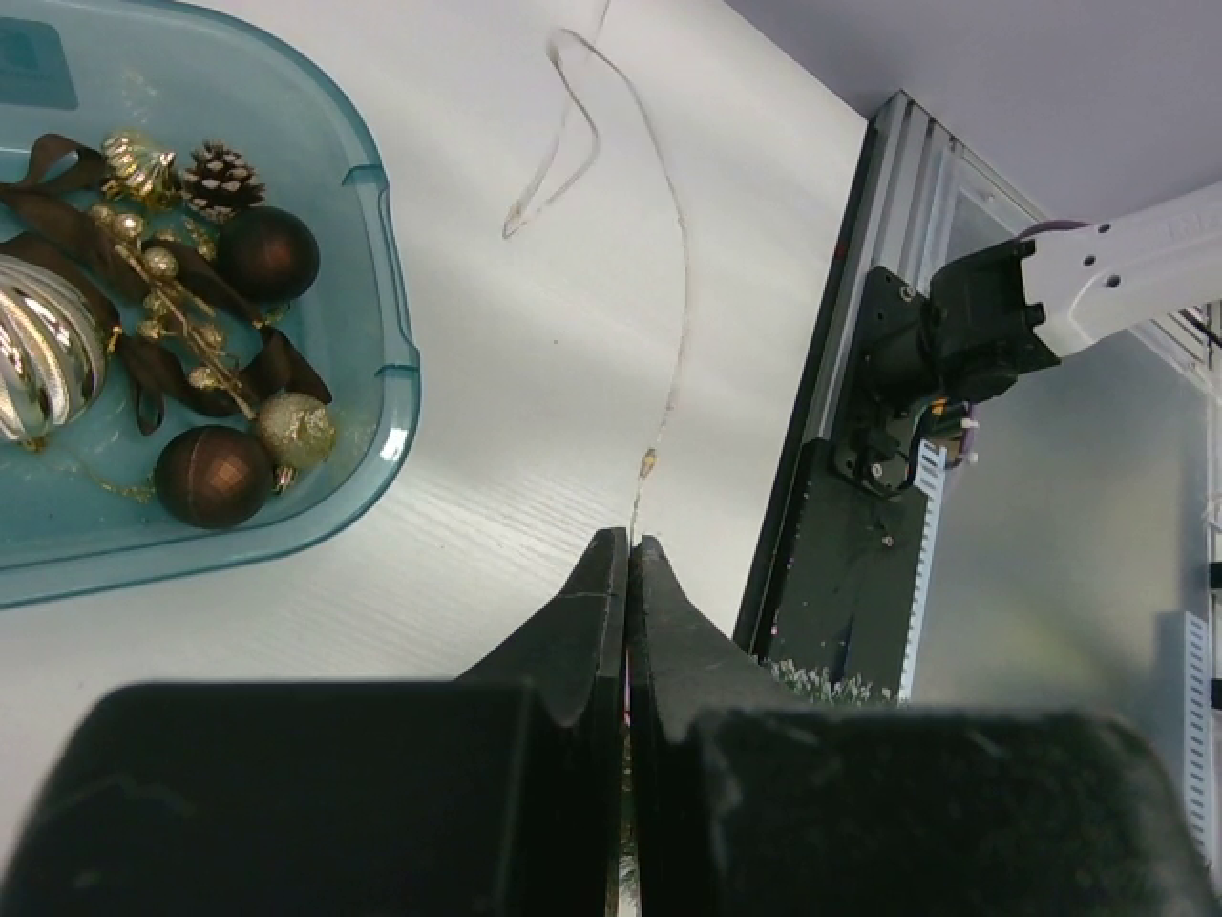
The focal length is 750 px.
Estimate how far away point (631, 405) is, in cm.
48.8
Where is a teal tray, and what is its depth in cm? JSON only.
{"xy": [386, 373], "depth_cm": 33.2}
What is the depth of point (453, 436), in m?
0.426
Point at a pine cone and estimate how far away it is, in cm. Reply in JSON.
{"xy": [220, 182], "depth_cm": 36.8}
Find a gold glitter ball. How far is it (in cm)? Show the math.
Pixel: (296, 426)
Endpoints: (283, 392), (309, 470)
Apparent span = √((309 − 283)² + (470 − 392)²) = 82 px
True span ≈ 4.0 cm
Depth = focal length × true span ÷ apparent span = 750 × 4.0 ÷ 82 = 36.6 cm
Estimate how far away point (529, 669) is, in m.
0.081
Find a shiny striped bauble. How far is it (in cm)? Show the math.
Pixel: (39, 352)
Endpoints: (53, 272), (53, 430)
Apparent span = 430 − 272 = 158 px
True span ≈ 6.4 cm
Depth = focal length × true span ÷ apparent span = 750 × 6.4 ÷ 158 = 30.4 cm
